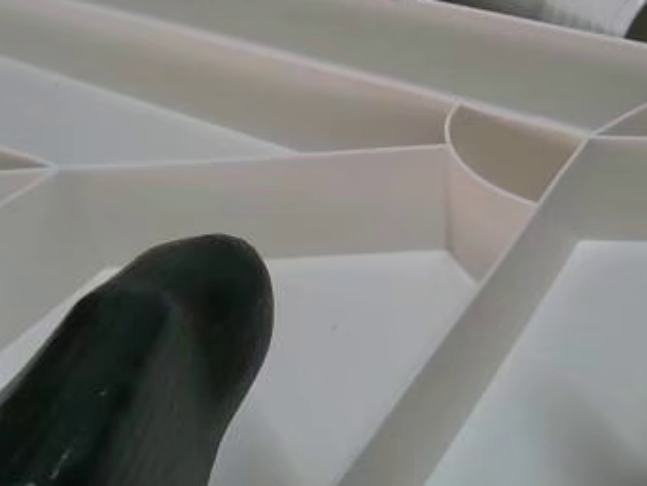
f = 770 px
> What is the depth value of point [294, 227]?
19.1 centimetres
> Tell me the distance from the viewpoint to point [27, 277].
18.6 centimetres
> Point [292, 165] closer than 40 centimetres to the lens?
yes
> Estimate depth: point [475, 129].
19.8 centimetres
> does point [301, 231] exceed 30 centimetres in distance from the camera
no
